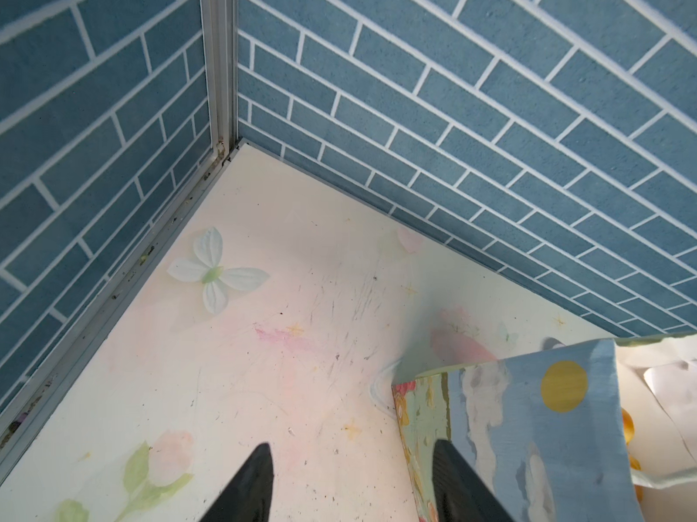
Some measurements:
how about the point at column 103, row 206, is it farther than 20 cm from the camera Yes.
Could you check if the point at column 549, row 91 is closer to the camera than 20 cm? No.
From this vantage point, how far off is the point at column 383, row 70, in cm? Its depth is about 39.3 cm.
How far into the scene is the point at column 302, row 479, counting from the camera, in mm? Depth: 306 mm.
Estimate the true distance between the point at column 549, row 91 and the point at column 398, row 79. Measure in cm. It comes to 17.6 cm.
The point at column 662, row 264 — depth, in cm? It's 46.1 cm away.
